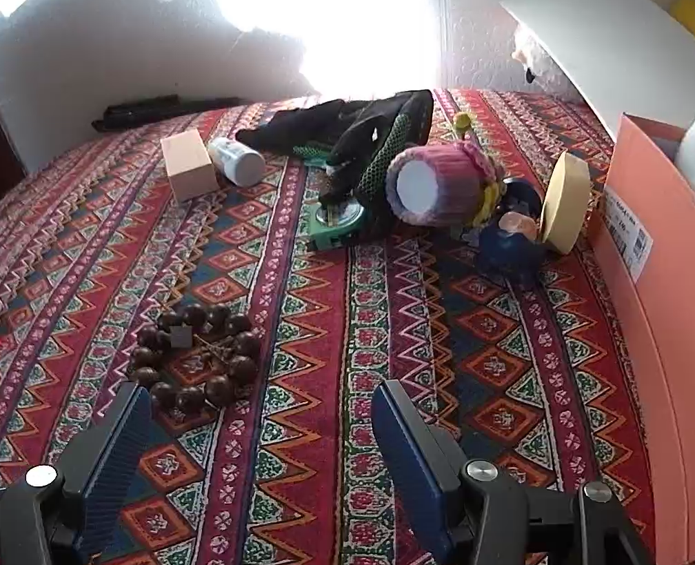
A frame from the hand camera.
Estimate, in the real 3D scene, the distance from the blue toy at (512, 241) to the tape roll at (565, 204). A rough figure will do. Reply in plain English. They're about 6 centimetres apart.
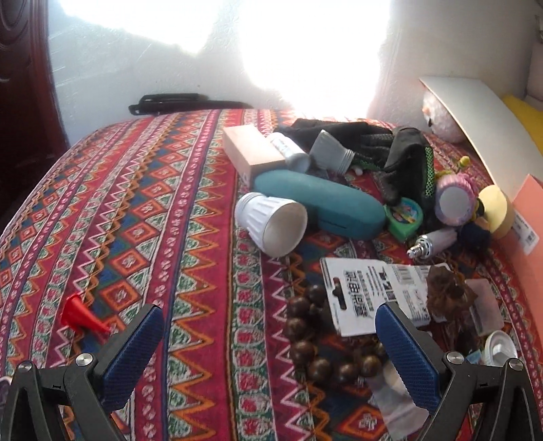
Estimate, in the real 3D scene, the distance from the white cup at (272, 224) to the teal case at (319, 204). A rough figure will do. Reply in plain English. They're about 7 centimetres apart.
